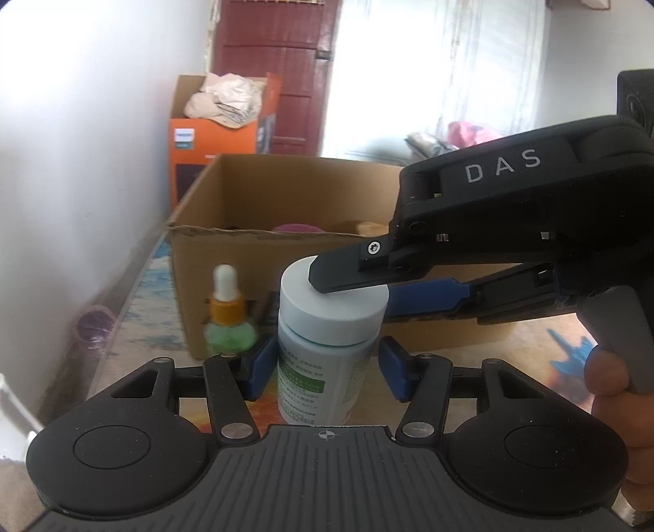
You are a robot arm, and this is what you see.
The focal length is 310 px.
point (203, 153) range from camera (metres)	1.180
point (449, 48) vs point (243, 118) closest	point (243, 118)
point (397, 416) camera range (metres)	0.196
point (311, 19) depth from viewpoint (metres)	1.452
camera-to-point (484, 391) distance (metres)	0.076
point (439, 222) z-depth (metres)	0.072
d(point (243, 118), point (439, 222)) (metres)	1.250
